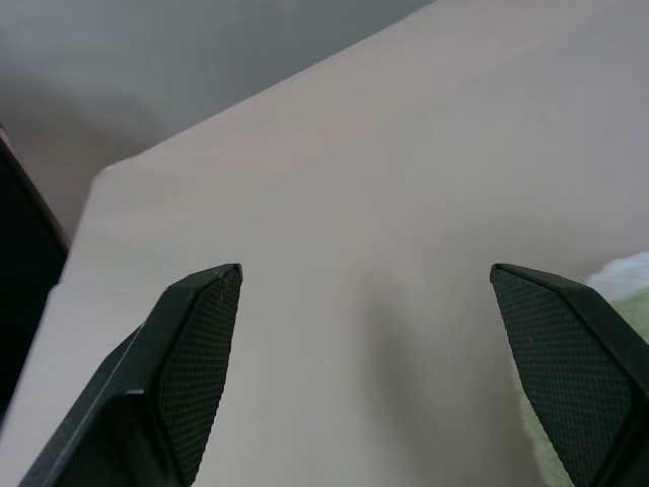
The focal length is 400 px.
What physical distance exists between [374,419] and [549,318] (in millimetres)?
87

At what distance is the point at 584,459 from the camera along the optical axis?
0.218 ft

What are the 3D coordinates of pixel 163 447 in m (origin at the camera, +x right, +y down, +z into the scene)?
(-0.025, 0.031, 0.061)

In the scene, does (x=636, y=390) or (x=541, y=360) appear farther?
(x=541, y=360)

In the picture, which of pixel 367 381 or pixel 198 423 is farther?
pixel 367 381

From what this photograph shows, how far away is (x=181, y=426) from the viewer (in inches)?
2.52

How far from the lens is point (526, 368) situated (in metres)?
0.09

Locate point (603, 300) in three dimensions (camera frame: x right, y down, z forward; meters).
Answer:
(0.050, 0.010, 0.071)

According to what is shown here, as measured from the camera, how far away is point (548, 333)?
0.252 feet

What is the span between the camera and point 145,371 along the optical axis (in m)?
0.06

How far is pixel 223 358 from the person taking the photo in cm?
8.6

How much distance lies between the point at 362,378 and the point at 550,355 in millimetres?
94

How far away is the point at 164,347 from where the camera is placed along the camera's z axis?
0.06m

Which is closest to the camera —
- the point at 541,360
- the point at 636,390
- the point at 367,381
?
the point at 636,390

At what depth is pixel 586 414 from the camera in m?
0.07

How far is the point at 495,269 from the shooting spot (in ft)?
0.33

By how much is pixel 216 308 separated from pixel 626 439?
7.2cm

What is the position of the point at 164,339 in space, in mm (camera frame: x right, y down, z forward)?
(-25, 15, 63)

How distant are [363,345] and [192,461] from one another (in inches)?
4.36

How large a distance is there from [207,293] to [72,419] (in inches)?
1.16

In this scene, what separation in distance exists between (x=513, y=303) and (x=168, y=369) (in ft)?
0.24

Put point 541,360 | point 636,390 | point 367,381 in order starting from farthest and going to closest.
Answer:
point 367,381 > point 541,360 > point 636,390

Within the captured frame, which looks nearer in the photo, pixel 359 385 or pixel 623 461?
pixel 623 461
